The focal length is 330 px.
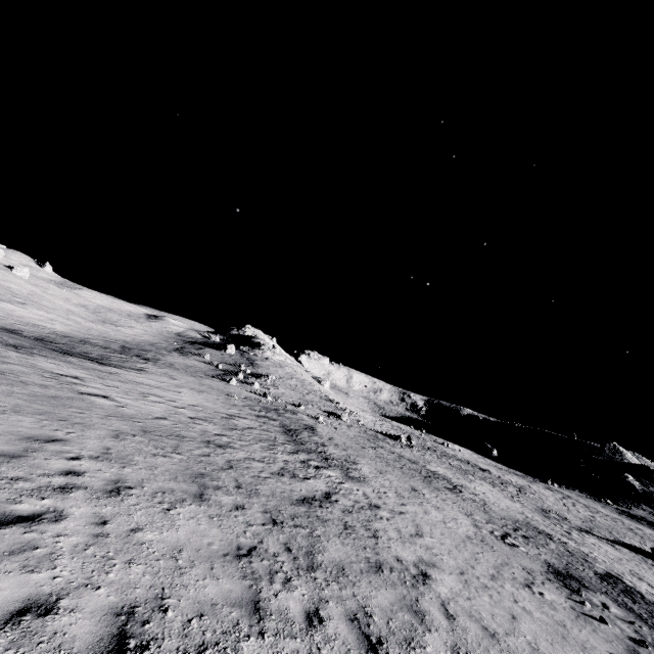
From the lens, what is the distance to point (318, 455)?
22.1 m

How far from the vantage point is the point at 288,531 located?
8883 millimetres

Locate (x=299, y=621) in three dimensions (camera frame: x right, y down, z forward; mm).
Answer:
(-453, 4927, 5465)

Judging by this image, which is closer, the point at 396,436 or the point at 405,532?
the point at 405,532

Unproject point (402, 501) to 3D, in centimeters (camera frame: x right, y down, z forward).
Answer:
(415, 963, 1808)

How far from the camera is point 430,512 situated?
58.9ft

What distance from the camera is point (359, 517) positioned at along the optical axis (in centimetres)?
1258

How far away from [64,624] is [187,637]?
4.64 feet

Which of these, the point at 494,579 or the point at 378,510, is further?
the point at 378,510

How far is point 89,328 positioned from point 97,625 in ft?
236

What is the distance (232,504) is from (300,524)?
214cm

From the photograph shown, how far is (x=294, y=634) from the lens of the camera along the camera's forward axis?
5.12 metres

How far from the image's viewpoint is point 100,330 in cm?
6600

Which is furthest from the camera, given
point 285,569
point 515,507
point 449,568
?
point 515,507

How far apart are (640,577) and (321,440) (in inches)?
889

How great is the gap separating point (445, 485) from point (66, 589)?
30550 millimetres

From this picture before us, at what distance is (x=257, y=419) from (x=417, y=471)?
1648cm

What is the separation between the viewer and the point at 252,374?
2958 inches

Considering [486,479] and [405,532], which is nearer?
[405,532]

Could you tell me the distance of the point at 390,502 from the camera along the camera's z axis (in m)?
17.0

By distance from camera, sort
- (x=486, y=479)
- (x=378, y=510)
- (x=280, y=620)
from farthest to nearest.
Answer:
(x=486, y=479), (x=378, y=510), (x=280, y=620)

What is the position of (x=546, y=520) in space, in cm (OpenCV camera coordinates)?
(2059, 1819, 3072)

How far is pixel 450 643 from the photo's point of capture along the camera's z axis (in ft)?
21.9
